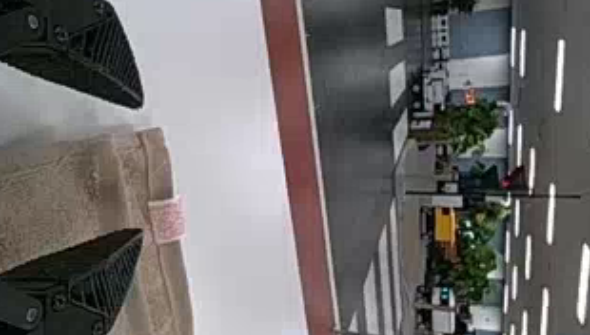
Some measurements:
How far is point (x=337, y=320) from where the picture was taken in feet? 11.8
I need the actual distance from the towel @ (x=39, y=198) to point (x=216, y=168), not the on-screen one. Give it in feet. 0.5
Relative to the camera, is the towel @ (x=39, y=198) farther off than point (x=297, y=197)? no
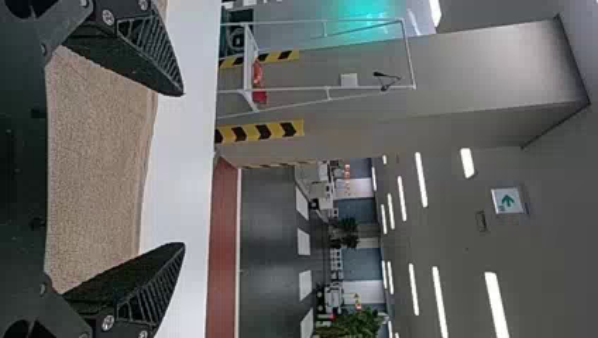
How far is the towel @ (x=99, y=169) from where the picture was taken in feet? 1.0
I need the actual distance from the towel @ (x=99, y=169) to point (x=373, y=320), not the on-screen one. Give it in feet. 31.8
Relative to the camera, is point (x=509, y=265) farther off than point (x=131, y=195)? yes
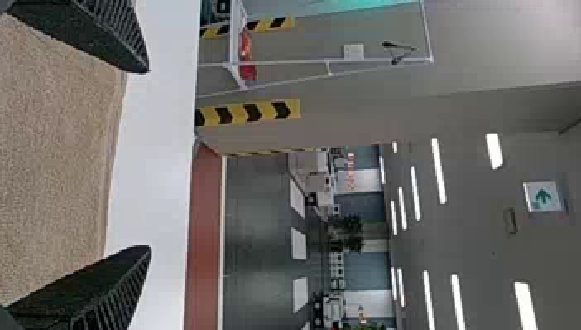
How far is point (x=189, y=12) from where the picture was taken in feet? 2.1
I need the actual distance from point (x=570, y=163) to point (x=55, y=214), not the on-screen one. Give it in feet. 10.6
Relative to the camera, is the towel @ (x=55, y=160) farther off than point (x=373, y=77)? no
